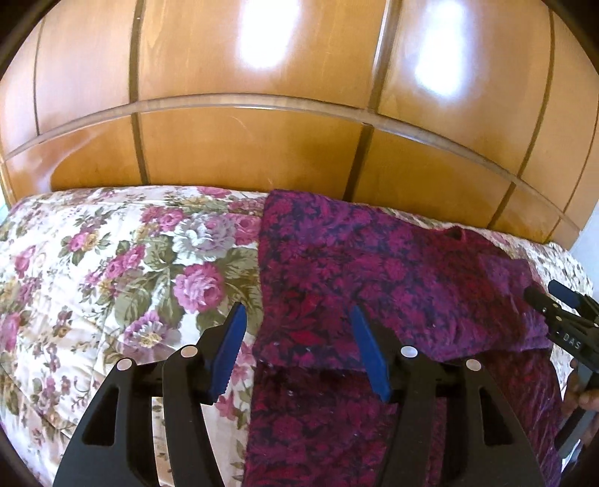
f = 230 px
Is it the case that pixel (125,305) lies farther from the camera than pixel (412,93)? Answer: No.
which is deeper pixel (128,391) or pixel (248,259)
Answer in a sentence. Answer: Depth comparison of pixel (128,391) and pixel (248,259): the farther is pixel (248,259).
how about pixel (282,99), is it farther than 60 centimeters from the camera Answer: No.
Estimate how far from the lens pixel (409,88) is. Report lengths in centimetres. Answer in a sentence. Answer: From the lens, pixel (409,88) is about 25.9 centimeters away.
